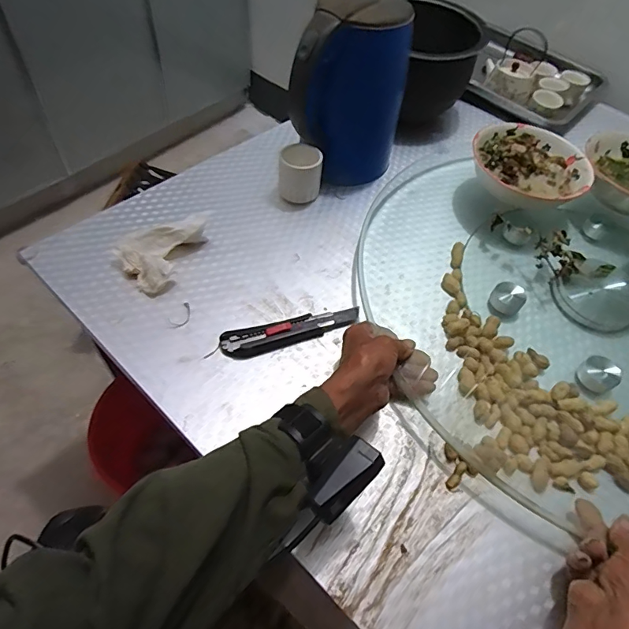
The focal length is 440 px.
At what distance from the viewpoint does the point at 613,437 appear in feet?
1.616

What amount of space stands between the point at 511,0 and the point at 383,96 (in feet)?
2.890

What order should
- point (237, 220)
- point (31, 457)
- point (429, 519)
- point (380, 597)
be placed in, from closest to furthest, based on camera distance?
1. point (380, 597)
2. point (429, 519)
3. point (237, 220)
4. point (31, 457)

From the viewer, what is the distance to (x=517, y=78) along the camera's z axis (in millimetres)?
872

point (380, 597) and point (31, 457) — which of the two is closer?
point (380, 597)

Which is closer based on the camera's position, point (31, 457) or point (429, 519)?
point (429, 519)

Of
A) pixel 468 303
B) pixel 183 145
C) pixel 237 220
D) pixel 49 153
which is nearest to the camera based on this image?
pixel 468 303

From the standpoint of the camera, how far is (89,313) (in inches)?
21.33

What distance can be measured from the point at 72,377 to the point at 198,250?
26.39 inches

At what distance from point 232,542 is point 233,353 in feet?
0.795

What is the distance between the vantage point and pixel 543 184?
0.654 metres

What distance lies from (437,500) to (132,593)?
301 millimetres

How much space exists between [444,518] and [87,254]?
0.546 metres

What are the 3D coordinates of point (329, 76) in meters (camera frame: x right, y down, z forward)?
(0.021, -0.319, 0.590)

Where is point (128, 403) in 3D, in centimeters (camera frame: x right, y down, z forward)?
(-32.9, 15.7, 77.8)

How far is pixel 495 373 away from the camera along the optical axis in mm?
530

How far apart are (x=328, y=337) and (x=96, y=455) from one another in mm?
488

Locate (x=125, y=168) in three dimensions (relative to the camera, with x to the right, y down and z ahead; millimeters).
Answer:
(-632, -489, 1469)

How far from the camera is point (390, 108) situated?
673 mm

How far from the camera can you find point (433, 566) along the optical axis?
1.367 ft

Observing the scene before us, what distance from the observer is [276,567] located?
53.9cm

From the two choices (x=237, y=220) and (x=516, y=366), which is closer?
(x=516, y=366)

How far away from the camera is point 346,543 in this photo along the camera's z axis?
0.421 meters
